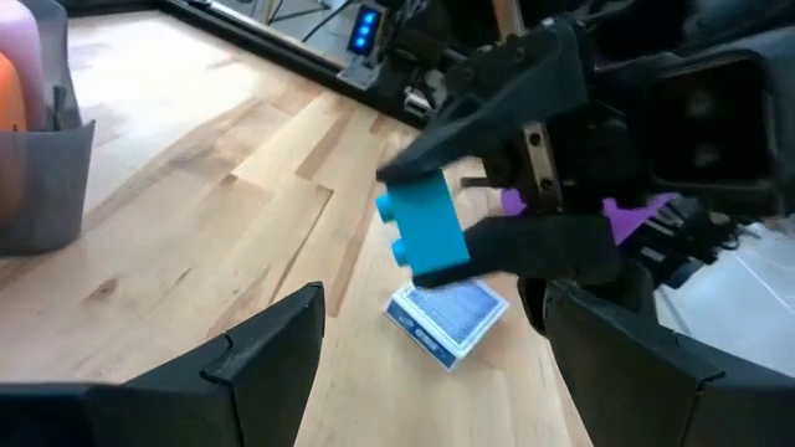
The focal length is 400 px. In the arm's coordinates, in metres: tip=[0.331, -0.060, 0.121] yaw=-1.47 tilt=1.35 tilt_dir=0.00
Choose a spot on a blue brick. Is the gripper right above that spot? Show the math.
Blue brick: at (422, 222)
Where the gripper would land: below the picture
Offset right in the picture ≈ -0.007 m
Offset up in the picture ≈ 0.024 m
Picture right, in the arm's axes = (cos(yaw), sin(yaw)) = (cos(-1.47), sin(-1.47)) = (0.101, -0.995)
Picture up, in the arm's axes = (-sin(yaw), cos(yaw)) = (0.995, 0.101)
Move = offset right · picture right + offset up · picture up = -0.007 · (0.101, -0.995) + 0.024 · (0.995, 0.101) = (0.023, 0.009) m
Goal = tip + move = (0.331, -0.060) + (0.023, 0.009) = (0.354, -0.051) m
Length of the move = √(0.023² + 0.009²) = 0.025 m
Lined up (within 0.02 m)? 0.025 ≥ 0.02, so no
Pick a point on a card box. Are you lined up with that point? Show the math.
Card box: at (449, 316)
Where the gripper would land: below the picture
Offset right in the picture ≈ 0.080 m
Offset up in the picture ≈ 0.130 m
Picture right, in the arm's axes = (cos(yaw), sin(yaw)) = (cos(-1.47), sin(-1.47)) = (0.101, -0.995)
Picture up, in the arm's axes = (-sin(yaw), cos(yaw)) = (0.995, 0.101)
Move = offset right · picture right + offset up · picture up = 0.080 · (0.101, -0.995) + 0.130 · (0.995, 0.101) = (0.137, -0.066) m
Goal = tip + move = (0.331, -0.060) + (0.137, -0.066) = (0.468, -0.126) m
Length of the move = √(0.137² + (-0.066)²) = 0.152 m
Lined up (within 0.02 m)? 0.152 ≥ 0.02, so no
